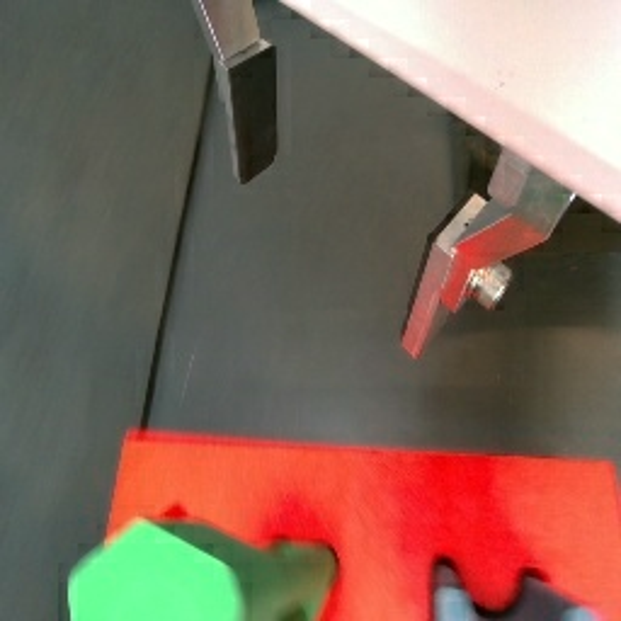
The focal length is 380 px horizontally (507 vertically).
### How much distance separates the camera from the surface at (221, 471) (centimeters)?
18.9 centimeters

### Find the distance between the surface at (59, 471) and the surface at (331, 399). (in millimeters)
171 millimeters

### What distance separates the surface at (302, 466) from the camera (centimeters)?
17.8 centimeters

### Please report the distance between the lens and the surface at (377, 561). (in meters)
0.158 meters

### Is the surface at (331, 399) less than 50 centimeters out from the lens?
yes

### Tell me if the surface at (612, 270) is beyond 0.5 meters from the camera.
no

